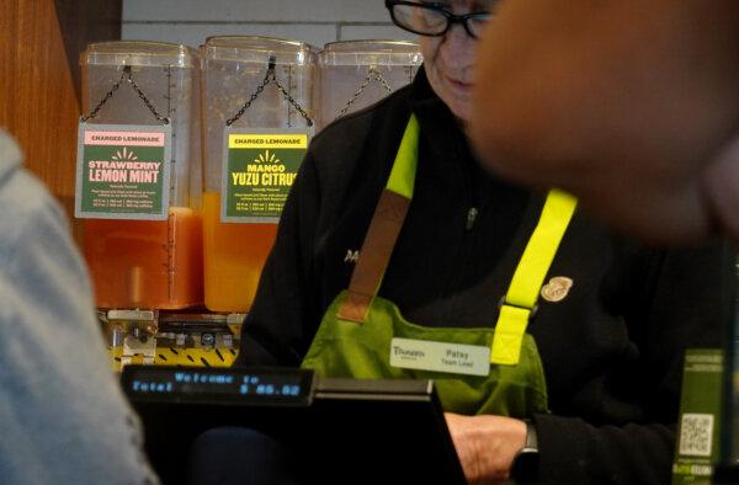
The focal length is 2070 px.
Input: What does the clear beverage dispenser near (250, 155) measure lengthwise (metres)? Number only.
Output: 0.393
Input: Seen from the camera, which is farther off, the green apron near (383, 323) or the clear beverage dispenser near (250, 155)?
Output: clear beverage dispenser
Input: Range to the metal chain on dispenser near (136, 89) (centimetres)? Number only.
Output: 302.4
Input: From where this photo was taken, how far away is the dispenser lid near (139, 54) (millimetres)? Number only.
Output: 3034
